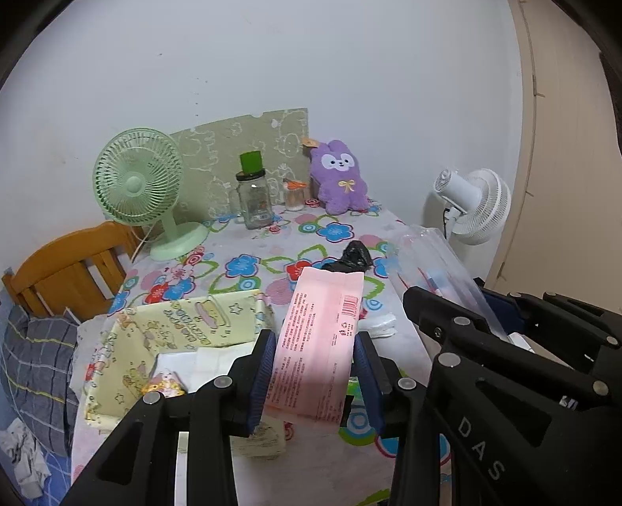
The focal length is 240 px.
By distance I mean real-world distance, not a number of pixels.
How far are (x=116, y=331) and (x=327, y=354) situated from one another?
0.261 metres

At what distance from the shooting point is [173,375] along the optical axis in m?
0.230

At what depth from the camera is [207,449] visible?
42mm

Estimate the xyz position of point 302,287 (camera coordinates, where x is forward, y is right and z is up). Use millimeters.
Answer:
(135, -5, -19)

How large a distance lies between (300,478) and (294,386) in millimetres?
159

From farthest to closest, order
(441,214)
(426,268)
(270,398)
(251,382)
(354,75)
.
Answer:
1. (441,214)
2. (354,75)
3. (426,268)
4. (270,398)
5. (251,382)

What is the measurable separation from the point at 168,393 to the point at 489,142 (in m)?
1.267

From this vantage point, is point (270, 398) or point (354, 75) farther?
point (354, 75)

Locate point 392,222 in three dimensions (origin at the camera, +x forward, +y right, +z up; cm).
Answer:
(56.2, 19.6, 7.5)

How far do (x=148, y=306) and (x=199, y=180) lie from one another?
1.575 ft

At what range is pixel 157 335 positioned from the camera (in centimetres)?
25.3

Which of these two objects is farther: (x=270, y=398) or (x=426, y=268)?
(x=426, y=268)

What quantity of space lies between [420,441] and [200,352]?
296mm

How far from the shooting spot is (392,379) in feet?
0.248

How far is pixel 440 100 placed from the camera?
0.643 meters

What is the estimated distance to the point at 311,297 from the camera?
0.130 m

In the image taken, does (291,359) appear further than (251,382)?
Yes

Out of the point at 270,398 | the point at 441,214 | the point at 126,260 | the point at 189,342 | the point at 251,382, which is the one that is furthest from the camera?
the point at 441,214

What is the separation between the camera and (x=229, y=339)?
0.269m

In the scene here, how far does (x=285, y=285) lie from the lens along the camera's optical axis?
400 mm

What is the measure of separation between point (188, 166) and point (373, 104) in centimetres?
56.4

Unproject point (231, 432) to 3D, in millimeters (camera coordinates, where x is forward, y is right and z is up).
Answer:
(59, -26, -57)

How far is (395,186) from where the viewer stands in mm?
786
